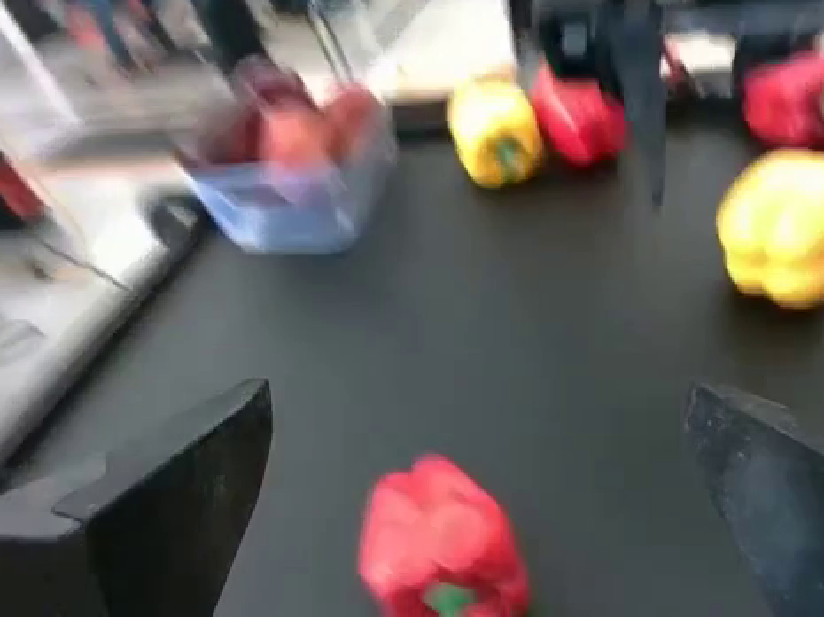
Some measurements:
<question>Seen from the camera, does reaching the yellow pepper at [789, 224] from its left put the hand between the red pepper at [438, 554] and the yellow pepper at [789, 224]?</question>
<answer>Yes</answer>
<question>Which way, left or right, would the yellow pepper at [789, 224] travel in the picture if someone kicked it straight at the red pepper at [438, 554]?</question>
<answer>Left</answer>
